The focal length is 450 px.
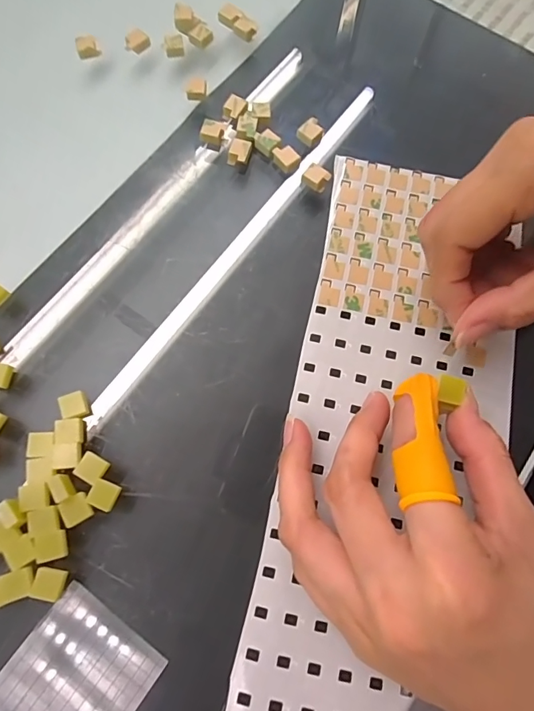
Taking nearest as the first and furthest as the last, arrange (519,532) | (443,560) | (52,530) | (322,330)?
(443,560) < (519,532) < (52,530) < (322,330)

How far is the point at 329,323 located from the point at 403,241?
5.9 cm

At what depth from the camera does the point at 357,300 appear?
0.707 ft

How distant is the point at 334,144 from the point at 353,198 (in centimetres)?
90.4

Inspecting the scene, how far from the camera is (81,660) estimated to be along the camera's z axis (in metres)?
1.928

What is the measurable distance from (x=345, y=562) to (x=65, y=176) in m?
1.094

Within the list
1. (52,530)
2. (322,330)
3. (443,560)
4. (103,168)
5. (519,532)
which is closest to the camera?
(443,560)

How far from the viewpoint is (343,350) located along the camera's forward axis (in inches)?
8.19

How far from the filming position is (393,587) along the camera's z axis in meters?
0.140

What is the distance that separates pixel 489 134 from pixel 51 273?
115.8cm

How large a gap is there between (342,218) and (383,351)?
0.237ft

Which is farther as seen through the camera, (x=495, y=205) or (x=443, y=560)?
(x=495, y=205)

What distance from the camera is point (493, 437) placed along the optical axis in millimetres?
167

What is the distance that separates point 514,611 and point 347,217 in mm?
178

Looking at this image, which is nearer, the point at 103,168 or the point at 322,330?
the point at 322,330

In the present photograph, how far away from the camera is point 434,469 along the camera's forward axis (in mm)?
148

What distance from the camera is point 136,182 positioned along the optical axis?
1.114 m

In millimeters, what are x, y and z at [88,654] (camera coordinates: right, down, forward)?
(-784, 1315, 1968)

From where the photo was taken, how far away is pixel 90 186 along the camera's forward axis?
3.465ft

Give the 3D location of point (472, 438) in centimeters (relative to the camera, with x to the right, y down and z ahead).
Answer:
(7.7, 3.1, 16.8)

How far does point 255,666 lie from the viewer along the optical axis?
16.9 cm

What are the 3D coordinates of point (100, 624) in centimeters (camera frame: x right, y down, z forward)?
(-78.2, 126.6, 210.4)

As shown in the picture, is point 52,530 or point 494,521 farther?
point 52,530
